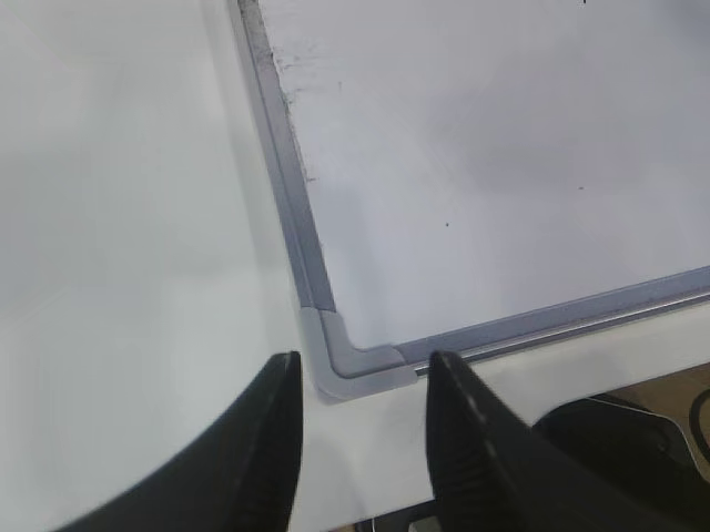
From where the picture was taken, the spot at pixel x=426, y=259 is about 28 centimeters away.
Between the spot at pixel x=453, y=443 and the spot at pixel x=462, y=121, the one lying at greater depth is the spot at pixel x=462, y=121.
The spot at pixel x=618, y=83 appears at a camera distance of 31 centimeters.
